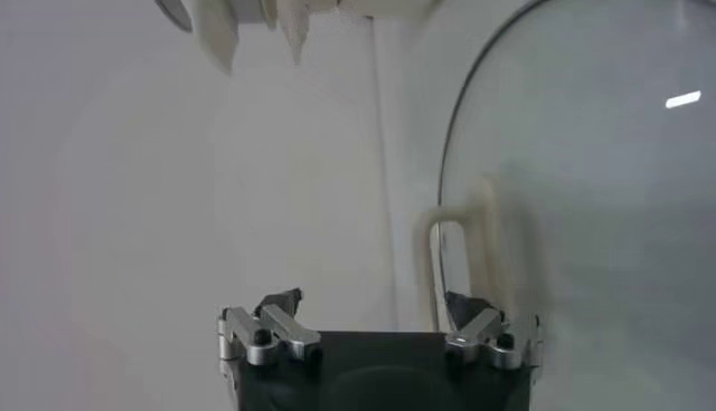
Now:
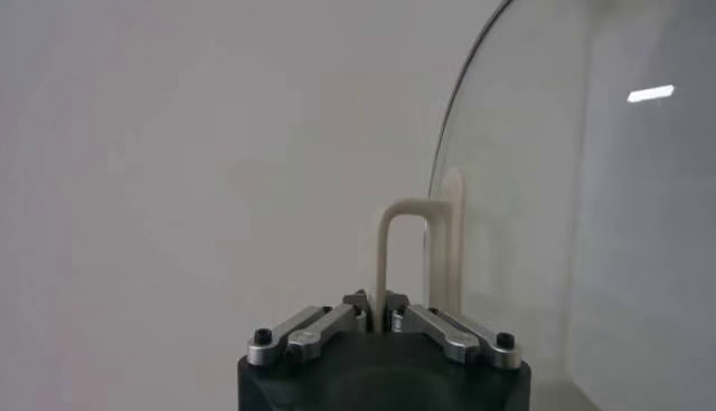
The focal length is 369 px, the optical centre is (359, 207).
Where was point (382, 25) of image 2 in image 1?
[162, 46]
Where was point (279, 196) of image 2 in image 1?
[78, 236]
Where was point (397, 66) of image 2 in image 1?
[186, 87]
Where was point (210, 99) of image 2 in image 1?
out of view
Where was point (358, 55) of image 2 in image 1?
[142, 79]
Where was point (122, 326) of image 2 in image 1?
out of view
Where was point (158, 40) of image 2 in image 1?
out of view
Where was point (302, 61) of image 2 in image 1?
[81, 91]
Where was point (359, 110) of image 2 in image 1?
[153, 135]
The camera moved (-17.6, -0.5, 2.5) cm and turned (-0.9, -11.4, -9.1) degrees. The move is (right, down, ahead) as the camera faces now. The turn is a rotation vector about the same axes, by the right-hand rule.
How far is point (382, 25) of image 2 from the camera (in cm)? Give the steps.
Match in image 1: (162, 46)
Lens distortion: small
Without the rotation = (162, 46) rotated by (0.9, 11.4, 9.1) degrees = (273, 29)
Shift in x = 273 - 382 = -109 px
Pixels from centre = 273 - 359 = -86 px
Depth = (focal length * move right - pixels from centre * move ahead) / shift = (369 * (-17.6) - (-86) * 2.5) / (-109) = (-6494.4 - (-215)) / (-109) = -6279.4 / (-109) = 57.6 cm
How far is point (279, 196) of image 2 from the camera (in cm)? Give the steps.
Match in image 1: (78, 236)
Lens distortion: small
Without the rotation = (78, 236) rotated by (0.9, 11.4, 9.1) degrees = (179, 193)
Shift in x = 179 - 279 = -100 px
Pixels from centre = 179 - 359 = -180 px
Depth = (focal length * move right - pixels from centre * move ahead) / shift = (369 * (-17.6) - (-180) * 2.5) / (-100) = (-6494.4 - (-450)) / (-100) = -6044.4 / (-100) = 60.4 cm
